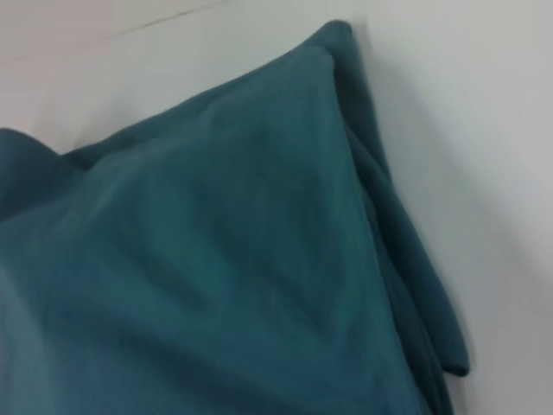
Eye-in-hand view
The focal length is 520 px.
<question>Estimate the distance between the camera and pixel 455,56.</question>
<answer>25.7cm.</answer>
<question>What is the distance between the camera and pixel 317,196?</question>
<answer>22.4cm.</answer>
<question>Give the depth of pixel 329,129 relative to the camera.</question>
<answer>23.4cm.</answer>
<question>Tell me the distance between pixel 399,139 and pixel 431,70.</question>
<answer>3.8cm.</answer>
<question>Depth estimate for pixel 399,139, please.</question>
<answer>25.7cm.</answer>
<question>Is pixel 384,199 less than 45cm out from the lens?</question>
<answer>Yes.</answer>
